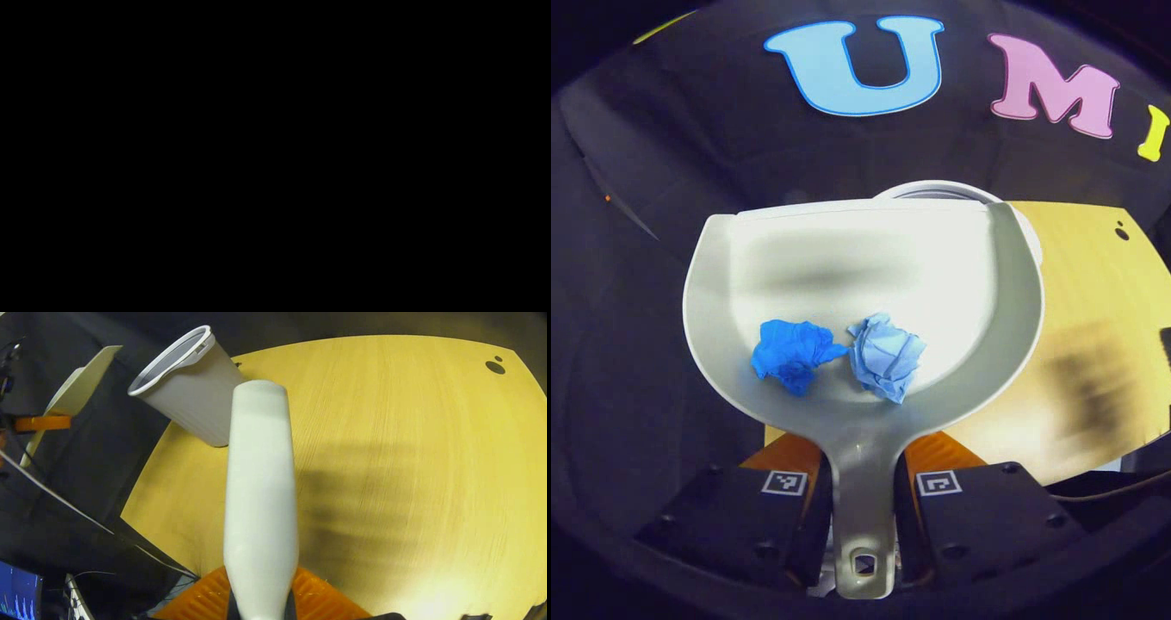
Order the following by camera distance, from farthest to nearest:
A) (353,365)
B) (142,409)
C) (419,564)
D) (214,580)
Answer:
(142,409)
(353,365)
(419,564)
(214,580)

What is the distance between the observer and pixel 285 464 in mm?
121

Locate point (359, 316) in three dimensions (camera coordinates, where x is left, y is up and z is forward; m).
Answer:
(-0.252, 0.476, 0.480)

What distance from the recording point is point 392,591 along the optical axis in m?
0.23

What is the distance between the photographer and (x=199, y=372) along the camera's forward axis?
377 millimetres

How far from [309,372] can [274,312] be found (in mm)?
278

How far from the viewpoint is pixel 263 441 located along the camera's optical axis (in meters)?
0.12

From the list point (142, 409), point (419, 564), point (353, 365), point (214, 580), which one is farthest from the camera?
point (142, 409)

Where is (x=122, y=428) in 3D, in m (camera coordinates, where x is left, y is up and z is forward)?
(0.670, 0.197, 0.849)

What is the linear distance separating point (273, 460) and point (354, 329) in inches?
25.90

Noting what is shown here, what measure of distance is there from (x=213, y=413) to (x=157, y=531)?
14.33 inches

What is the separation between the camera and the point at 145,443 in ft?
2.91

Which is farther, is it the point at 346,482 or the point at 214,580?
the point at 346,482

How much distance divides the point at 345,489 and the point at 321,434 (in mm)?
129

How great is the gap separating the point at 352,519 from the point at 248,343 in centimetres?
74.4

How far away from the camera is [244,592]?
8.9 cm

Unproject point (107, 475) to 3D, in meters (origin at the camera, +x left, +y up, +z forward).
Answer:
(0.711, -0.036, 0.798)

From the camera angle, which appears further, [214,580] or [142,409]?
[142,409]

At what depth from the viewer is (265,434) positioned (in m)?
0.13

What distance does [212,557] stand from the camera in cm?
39.3

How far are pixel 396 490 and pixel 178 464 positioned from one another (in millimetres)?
550

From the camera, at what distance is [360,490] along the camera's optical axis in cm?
33.3
